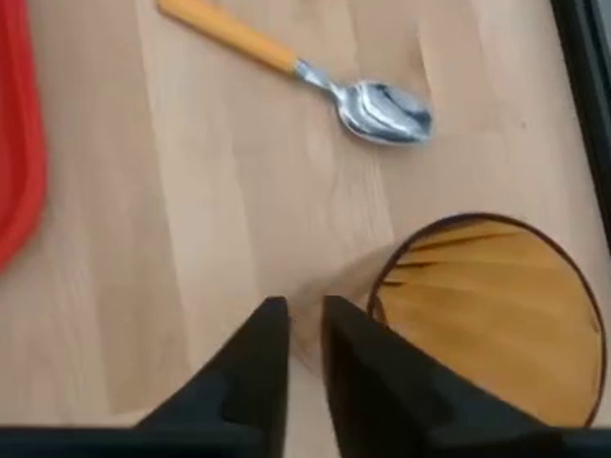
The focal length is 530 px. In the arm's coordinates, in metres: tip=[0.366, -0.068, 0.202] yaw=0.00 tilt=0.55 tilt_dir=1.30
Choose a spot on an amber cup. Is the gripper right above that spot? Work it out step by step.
Amber cup: pixel (495, 314)
Where the gripper would land: (210, 317)
Gap right in the image ≈ 0.095 m
Gap up in the image ≈ 0.001 m
Image right, in the arm's axes = (cos(yaw), sin(yaw)) = (cos(0.00), sin(0.00)) = (1.000, 0.000)
Image up, in the arm's axes = (-sin(yaw), cos(yaw)) = (0.000, 1.000)
Move = gap right × image right + gap up × image up = 0.095 × (1.000, 0.000) + 0.001 × (0.000, 1.000) = (0.095, 0.001) m
New position = tip + move = (0.366, -0.068) + (0.095, 0.001) = (0.461, -0.067) m
Distance to move = √(0.095² + 0.001²) = 0.095 m
Lined up (within 0.02 m)? 0.095 ≥ 0.02, so no
